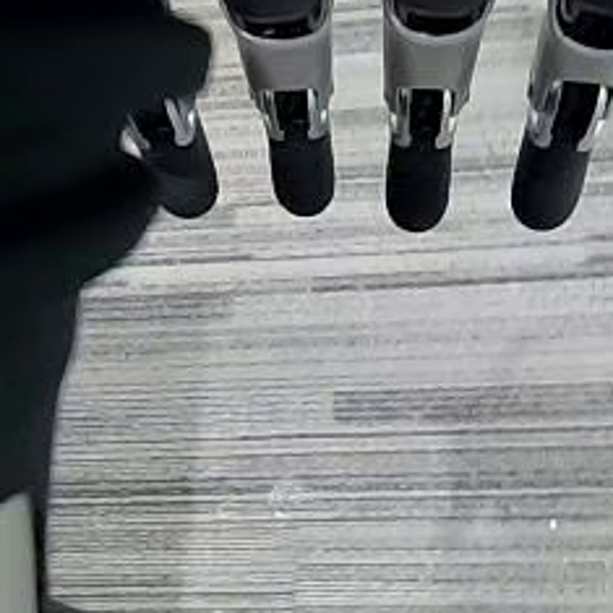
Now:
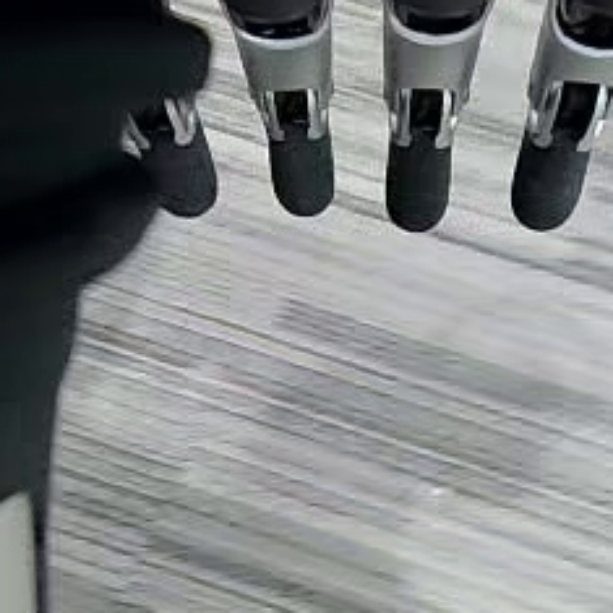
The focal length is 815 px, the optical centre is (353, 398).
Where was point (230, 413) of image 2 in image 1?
[323, 520]
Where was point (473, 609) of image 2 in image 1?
out of view
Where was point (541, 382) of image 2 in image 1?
[609, 384]
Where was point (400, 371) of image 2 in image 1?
[470, 423]
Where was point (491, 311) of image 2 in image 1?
[534, 335]
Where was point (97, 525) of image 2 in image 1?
out of view
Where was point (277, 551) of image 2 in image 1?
out of view
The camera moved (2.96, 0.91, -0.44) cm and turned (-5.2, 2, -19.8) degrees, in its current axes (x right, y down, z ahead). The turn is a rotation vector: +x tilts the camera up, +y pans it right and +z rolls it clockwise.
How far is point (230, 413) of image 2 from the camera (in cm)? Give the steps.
Same point in image 1: (323, 520)
Lens distortion: small
With the camera's turn undone = (323, 520) rotated by (5.2, -2, 19.8) degrees = (269, 425)
Shift in x = 269 - 230 = 39 px
Pixels from centre = 269 - 353 = -84 px
Depth = (focal length * move right - pixels from centre * move ahead) / shift = (815 * 2.96 - (-84) * (-0.44)) / 39 = (2412.4 - 36.96) / 39 = 2375.44 / 39 = 60.9 cm
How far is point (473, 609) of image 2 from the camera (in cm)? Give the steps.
Same point in image 1: out of view, so can't triangulate
Estimated depth ~ 56.6 cm
